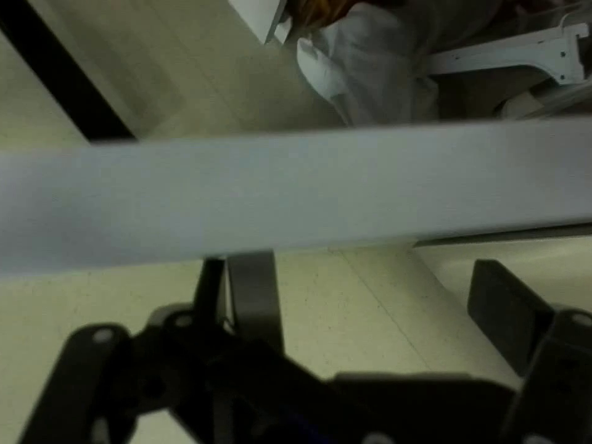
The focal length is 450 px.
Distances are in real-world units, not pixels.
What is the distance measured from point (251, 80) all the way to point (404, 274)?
539 mm

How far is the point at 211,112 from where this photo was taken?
94.5cm

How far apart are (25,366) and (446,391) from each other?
0.92 meters

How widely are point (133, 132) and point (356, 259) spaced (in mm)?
541

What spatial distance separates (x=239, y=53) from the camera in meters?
0.96

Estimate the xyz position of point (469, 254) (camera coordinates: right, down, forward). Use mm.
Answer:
(292, 56, 791)

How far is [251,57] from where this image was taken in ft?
3.18

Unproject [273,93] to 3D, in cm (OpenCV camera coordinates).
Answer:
(-5.0, -27.8, 97.7)

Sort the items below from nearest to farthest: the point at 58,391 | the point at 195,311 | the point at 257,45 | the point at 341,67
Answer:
the point at 58,391 → the point at 195,311 → the point at 341,67 → the point at 257,45

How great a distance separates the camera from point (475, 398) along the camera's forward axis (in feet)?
0.31

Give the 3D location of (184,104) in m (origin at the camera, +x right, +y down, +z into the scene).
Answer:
(-0.234, -0.246, 0.931)

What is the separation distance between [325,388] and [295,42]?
0.98 meters

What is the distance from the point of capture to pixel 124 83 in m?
0.90

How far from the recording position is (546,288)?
2.178 ft

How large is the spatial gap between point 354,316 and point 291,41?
60.9 cm

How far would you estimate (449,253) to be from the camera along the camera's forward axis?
0.86 m

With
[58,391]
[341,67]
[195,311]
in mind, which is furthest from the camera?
[341,67]

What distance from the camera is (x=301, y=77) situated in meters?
0.99

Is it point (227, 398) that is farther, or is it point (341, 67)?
point (341, 67)

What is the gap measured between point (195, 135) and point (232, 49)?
0.672 feet

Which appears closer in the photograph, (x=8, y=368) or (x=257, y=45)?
(x=8, y=368)

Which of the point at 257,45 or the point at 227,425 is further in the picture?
the point at 257,45

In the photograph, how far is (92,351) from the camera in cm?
9.8
